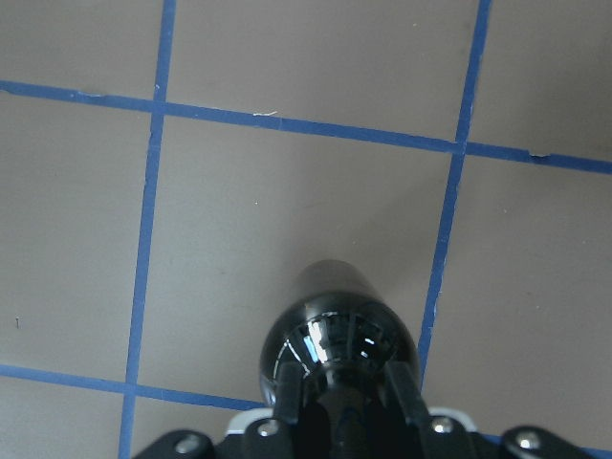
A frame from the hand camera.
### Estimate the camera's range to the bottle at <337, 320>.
It's 19.2 centimeters away.

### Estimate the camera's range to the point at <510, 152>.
It's 34.9 centimeters away.

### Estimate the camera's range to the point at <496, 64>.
It's 34.2 centimeters away.

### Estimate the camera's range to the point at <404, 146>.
It's 35.1 centimeters away.

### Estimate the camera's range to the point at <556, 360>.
It's 36.7 centimeters away.

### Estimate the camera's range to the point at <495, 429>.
It's 37.6 centimeters away.

